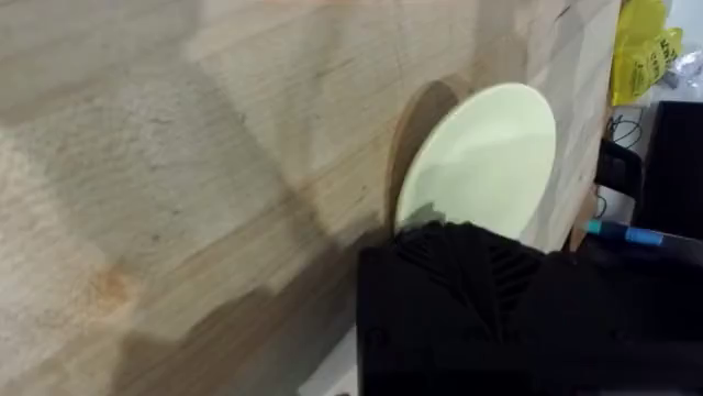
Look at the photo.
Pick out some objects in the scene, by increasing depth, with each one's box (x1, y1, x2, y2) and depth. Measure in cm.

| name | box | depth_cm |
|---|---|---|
| yellow plastic bag | [612, 0, 683, 106] | 146.7 |
| clear plastic bag | [657, 43, 703, 101] | 175.1 |

